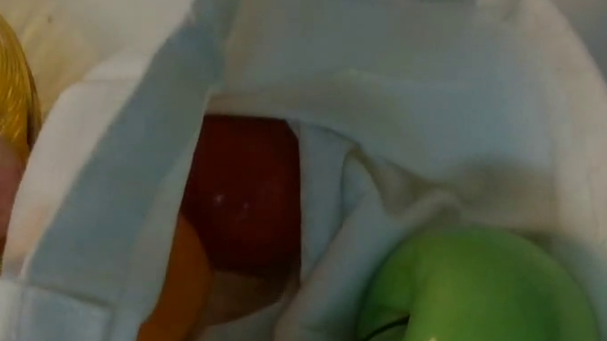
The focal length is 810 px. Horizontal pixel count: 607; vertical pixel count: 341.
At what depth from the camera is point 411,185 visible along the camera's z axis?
1.088ft

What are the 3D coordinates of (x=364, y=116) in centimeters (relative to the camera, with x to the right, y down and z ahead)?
(2.4, -2.2, 32.7)

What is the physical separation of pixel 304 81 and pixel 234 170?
0.045 metres

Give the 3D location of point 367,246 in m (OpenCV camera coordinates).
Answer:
(0.025, 0.030, 0.313)

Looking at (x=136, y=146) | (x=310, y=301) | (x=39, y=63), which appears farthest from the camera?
(x=39, y=63)

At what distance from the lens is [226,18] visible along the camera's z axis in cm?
27.7

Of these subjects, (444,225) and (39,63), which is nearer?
(444,225)

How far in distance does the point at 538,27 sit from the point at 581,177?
59 mm

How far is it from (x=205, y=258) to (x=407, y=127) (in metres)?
0.097

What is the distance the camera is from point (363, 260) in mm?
311

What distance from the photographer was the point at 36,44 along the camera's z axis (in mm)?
435

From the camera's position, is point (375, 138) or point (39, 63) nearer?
point (375, 138)

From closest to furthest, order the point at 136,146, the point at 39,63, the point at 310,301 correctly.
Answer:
the point at 136,146 → the point at 310,301 → the point at 39,63

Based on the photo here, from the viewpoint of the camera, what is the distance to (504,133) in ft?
1.068

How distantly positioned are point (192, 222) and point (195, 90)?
6.5 centimetres

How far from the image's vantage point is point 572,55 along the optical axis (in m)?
0.297

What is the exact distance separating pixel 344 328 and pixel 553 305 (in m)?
0.080

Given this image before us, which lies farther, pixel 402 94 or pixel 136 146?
pixel 402 94

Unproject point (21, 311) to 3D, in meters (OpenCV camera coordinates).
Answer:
(-0.072, 0.036, 0.209)

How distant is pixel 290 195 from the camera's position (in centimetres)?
31.6

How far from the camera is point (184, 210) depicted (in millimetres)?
305

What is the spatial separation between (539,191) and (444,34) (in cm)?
7.3

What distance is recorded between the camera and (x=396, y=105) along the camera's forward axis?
1.074ft
